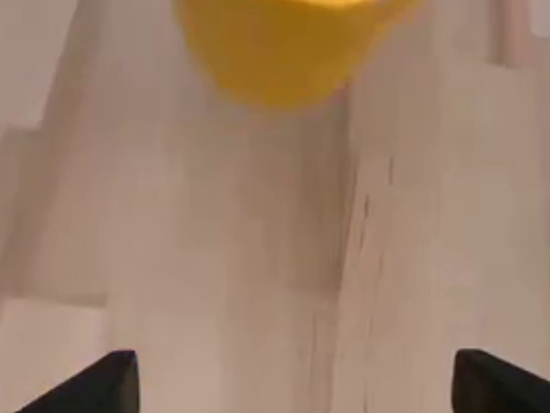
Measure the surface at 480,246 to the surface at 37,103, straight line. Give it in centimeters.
20.8 centimetres.
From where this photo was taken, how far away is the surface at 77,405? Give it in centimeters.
7.9 centimetres.
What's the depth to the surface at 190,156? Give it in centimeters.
29.3 centimetres.
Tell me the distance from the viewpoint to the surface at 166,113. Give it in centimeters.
30.2 centimetres.
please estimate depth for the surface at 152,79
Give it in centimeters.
31.0 centimetres.
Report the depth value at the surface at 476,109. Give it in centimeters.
32.7 centimetres.
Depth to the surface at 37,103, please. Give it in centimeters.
29.5 centimetres.
